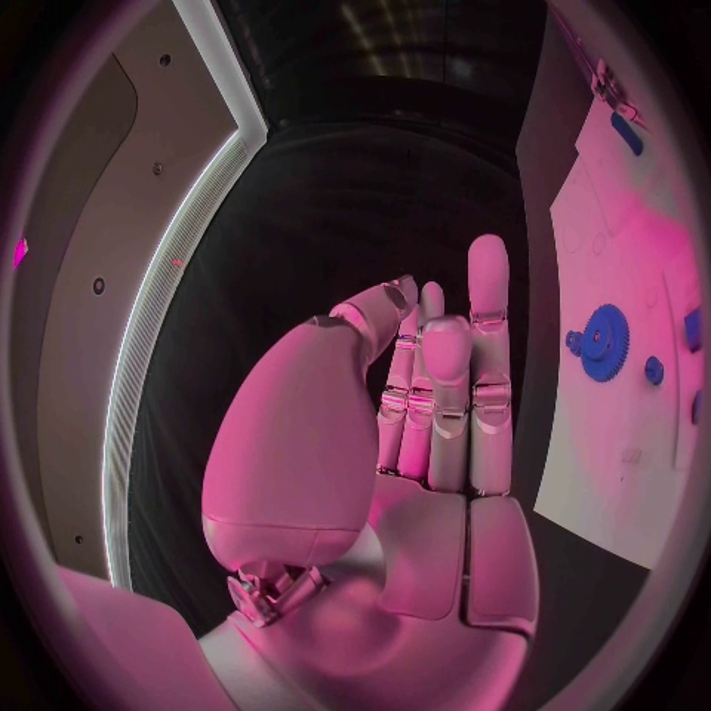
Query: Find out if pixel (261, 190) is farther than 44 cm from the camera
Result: Yes.
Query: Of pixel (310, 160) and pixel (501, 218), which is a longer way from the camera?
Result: Pixel (310, 160).
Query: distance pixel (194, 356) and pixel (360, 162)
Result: 103.1 cm.
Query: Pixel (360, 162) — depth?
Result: 75.4 cm.
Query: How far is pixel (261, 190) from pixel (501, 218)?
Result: 113.8 cm.
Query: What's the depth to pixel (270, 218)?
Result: 80.6 cm.
